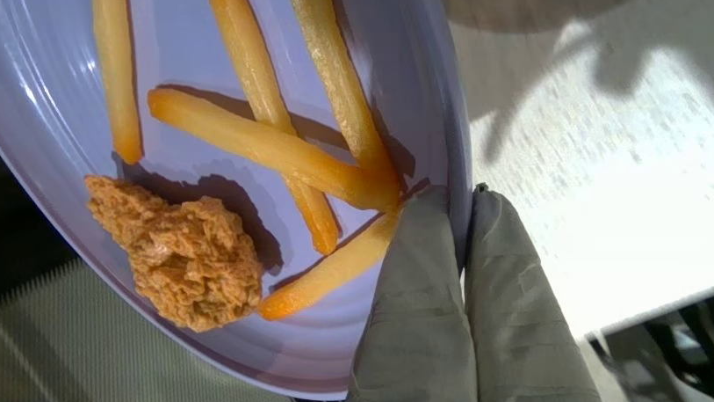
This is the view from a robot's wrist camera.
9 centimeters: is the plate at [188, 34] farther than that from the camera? Yes
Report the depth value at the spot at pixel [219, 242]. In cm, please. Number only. 19.5
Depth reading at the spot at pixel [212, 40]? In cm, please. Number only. 17.6
